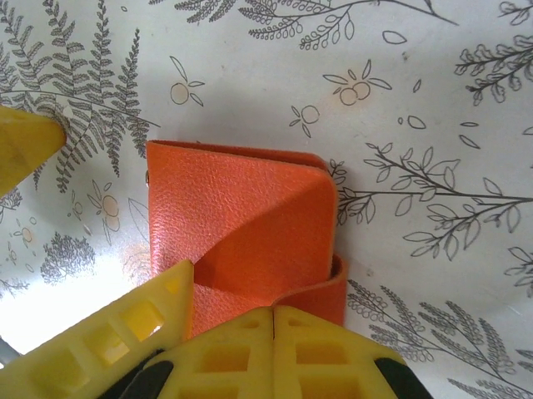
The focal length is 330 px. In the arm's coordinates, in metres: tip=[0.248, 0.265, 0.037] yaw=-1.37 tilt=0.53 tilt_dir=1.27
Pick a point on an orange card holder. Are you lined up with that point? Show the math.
Orange card holder: at (245, 212)
Going straight down, the gripper lands at: (292, 300)
Error right in the picture ≈ -0.016 m
Error up in the picture ≈ 0.029 m
Picture right, in the arm's axes = (cos(yaw), sin(yaw)) = (cos(-1.37), sin(-1.37)) = (0.199, -0.980)
Picture up, in the arm's axes = (-sin(yaw), cos(yaw)) = (0.980, 0.199)
Move = error right × picture right + error up × picture up = -0.016 × (0.199, -0.980) + 0.029 × (0.980, 0.199) = (0.025, 0.021) m
Target = tip + move = (0.248, 0.265) + (0.025, 0.021) = (0.273, 0.286) m
Distance to move = √(0.025² + 0.021²) = 0.033 m
Lined up (within 0.02 m)? 0.033 ≥ 0.02, so no
